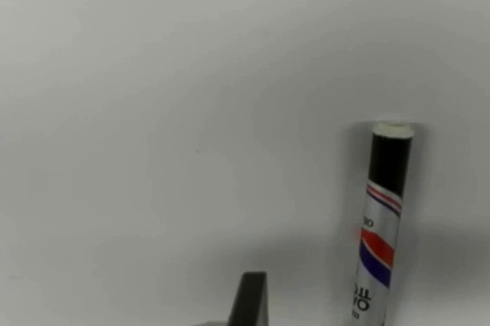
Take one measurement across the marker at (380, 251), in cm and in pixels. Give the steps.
Real size ≈ 1.5 cm
Endpoints: (360, 249), (394, 253)
Apparent size = √((394 − 360)² + (253 − 249)²) = 34 px
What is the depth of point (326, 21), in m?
0.198
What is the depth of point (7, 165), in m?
0.219
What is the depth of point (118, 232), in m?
0.231
